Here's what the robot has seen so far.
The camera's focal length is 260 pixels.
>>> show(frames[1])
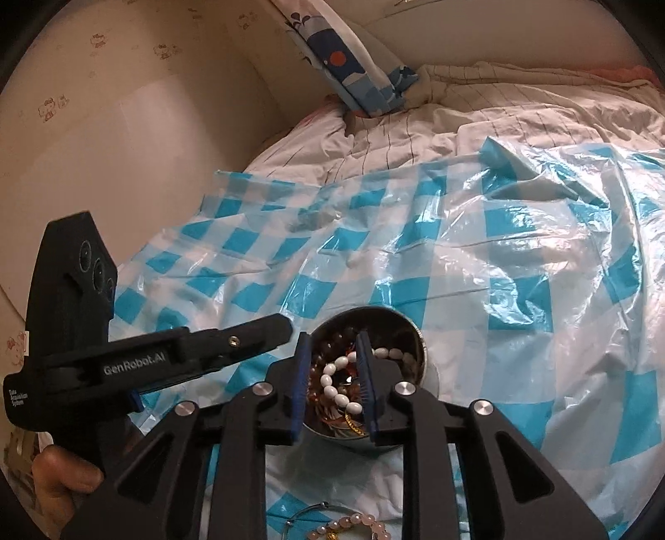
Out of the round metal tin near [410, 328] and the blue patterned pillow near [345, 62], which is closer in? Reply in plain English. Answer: the round metal tin
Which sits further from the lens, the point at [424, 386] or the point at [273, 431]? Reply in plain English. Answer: the point at [424, 386]
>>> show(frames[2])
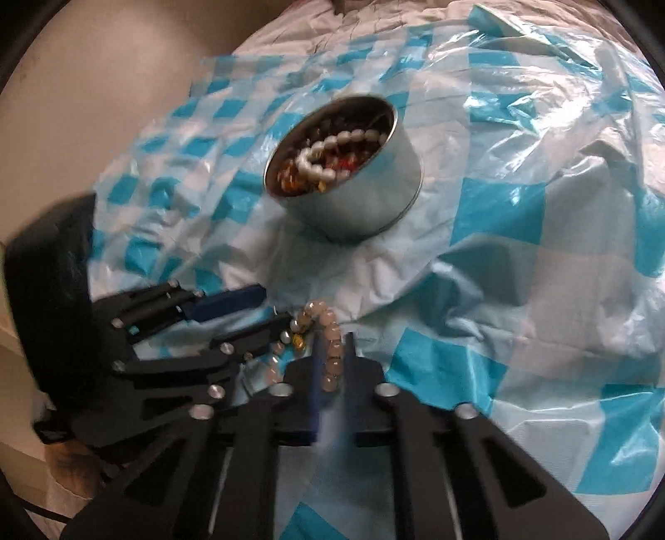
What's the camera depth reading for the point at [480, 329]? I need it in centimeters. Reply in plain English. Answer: About 9.8 cm.
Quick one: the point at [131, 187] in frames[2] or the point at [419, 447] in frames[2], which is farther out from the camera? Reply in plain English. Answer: The point at [131, 187] in frames[2], by depth.
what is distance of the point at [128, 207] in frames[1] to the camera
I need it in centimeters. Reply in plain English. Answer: About 56.1 cm.
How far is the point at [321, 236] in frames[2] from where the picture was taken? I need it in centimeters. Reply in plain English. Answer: The point at [321, 236] in frames[2] sits about 17.5 cm away.
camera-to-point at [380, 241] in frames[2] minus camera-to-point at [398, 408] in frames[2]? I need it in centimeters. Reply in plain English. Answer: It's 8.0 cm farther away.
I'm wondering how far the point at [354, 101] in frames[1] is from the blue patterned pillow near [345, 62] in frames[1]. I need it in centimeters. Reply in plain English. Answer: That's roughly 14.6 cm.
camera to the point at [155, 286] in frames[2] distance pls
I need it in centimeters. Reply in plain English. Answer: Estimated at 15.5 cm.
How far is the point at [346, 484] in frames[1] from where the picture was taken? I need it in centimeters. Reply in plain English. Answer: It's roughly 13.5 cm from the lens.
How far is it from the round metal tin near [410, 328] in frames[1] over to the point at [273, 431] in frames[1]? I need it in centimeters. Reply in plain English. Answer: Approximately 11.5 cm.
